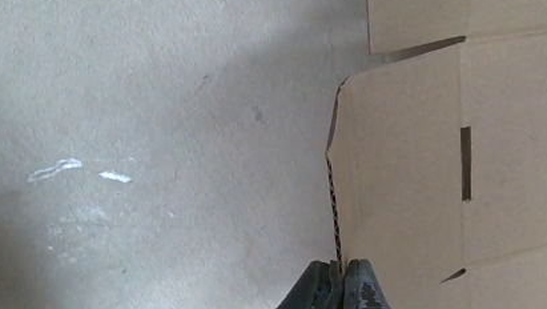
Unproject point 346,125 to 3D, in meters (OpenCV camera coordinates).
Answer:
(0.023, -0.009, 0.179)

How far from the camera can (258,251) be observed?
0.215 metres

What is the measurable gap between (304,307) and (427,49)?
11.4 cm

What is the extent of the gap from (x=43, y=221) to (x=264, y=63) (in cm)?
9.2

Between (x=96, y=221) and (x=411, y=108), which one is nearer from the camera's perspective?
(x=411, y=108)

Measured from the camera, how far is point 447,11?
18.2 centimetres

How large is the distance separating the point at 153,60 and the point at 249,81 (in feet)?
0.107

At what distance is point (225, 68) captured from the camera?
0.208 m

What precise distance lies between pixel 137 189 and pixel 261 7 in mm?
77

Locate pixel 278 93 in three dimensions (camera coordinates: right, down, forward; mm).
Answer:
(3, -22, 210)

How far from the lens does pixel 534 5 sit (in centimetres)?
18.5

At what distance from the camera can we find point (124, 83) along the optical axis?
0.672 feet

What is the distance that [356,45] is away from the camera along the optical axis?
21.1 cm

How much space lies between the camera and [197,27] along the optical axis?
8.09 inches

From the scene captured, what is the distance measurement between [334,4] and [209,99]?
0.056 m

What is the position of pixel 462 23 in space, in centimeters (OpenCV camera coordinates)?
(6.3, -4.4, 18.4)

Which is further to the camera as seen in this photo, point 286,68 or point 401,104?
point 286,68

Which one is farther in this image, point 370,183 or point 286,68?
point 286,68

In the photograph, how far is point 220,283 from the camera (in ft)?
0.703

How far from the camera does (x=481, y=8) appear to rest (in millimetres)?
183

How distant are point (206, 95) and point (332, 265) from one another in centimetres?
9.1
